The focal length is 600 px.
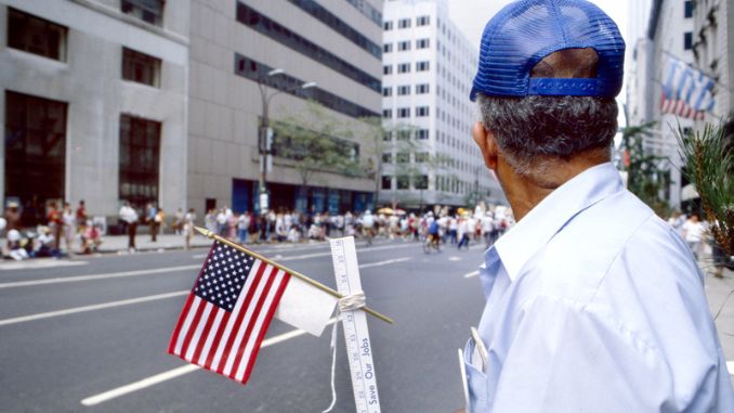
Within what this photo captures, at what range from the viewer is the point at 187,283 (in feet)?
39.3

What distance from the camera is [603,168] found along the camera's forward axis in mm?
1304

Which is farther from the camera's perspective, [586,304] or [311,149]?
[311,149]

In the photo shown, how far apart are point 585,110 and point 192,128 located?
35.9 meters

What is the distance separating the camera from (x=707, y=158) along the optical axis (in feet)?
7.00

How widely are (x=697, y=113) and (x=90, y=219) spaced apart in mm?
21253

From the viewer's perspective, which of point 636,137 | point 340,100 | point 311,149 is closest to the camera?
point 636,137

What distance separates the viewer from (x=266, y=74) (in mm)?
42188

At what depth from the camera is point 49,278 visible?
40.9 ft

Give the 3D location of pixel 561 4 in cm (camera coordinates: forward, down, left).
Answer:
(131, -44, -42)

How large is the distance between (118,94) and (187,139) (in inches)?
261

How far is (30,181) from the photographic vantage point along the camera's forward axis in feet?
79.9

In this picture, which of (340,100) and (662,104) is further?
(340,100)

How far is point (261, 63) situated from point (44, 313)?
35999 mm

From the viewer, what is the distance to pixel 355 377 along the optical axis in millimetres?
1952

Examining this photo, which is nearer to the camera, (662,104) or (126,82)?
(662,104)

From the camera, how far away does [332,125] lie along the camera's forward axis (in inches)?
1700

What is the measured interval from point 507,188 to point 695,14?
3732 centimetres

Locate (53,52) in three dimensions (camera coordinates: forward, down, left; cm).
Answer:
(2539, -654, 1333)

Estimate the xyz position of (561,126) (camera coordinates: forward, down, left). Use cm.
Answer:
(130, -17, -42)

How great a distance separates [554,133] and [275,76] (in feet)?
144

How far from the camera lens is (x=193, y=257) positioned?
18984 millimetres

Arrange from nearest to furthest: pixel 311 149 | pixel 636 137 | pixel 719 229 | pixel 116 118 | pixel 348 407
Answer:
pixel 719 229 < pixel 348 407 < pixel 116 118 < pixel 636 137 < pixel 311 149
